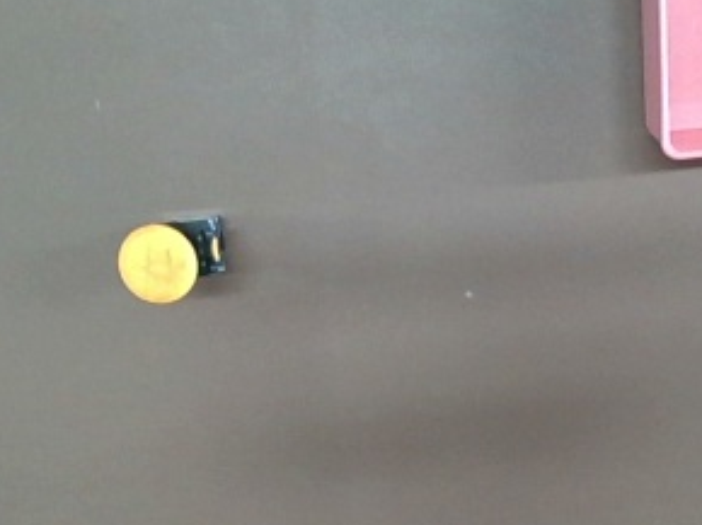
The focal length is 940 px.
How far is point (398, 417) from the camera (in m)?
0.559
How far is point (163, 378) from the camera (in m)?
0.556
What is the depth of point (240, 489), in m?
0.576
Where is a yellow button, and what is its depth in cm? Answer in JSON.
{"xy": [156, 260], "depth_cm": 45.6}
